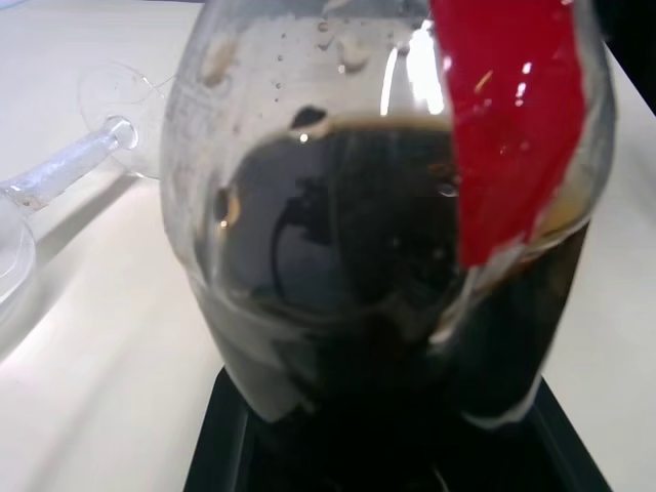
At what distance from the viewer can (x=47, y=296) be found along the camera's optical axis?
0.201m

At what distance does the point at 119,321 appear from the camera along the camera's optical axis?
0.190 meters

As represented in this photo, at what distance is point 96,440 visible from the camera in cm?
15.2

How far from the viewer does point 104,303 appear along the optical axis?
0.198m

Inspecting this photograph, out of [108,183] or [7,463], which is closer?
[7,463]

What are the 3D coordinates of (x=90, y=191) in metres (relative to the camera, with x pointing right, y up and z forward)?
(-0.157, 0.037, 0.262)

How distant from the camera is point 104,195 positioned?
0.851 feet

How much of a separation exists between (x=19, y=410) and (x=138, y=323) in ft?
0.179

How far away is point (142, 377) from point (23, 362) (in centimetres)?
5.8

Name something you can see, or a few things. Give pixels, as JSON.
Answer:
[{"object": "dark drink", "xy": [350, 267]}]

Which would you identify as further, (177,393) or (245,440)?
(177,393)

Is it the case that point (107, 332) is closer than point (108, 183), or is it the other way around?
point (107, 332)

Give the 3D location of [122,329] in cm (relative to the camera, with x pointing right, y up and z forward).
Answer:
(-9.6, -3.8, 18.7)

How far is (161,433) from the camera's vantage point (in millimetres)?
153

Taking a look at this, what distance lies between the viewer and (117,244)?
22.9 cm

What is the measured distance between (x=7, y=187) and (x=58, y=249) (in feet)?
0.165

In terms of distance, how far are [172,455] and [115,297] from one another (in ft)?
0.293

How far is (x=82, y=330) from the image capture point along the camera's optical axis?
187mm
